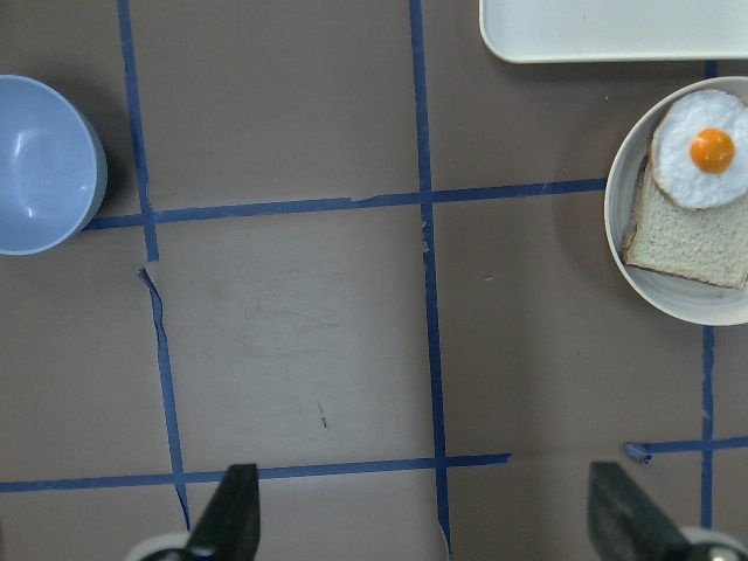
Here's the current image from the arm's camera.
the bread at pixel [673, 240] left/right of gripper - Right
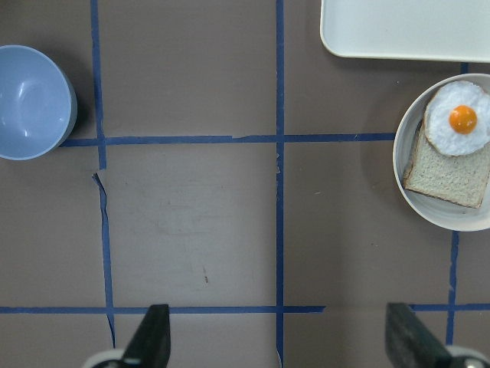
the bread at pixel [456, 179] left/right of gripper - Right
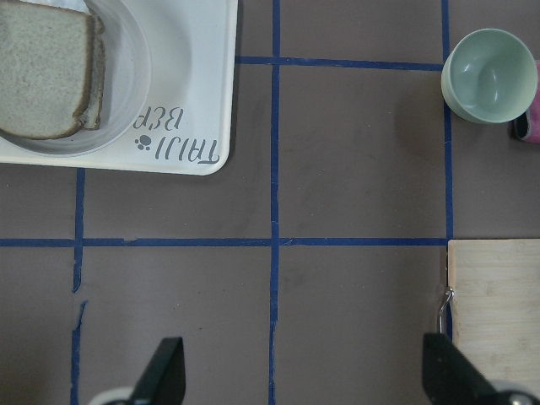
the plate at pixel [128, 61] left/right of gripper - Left
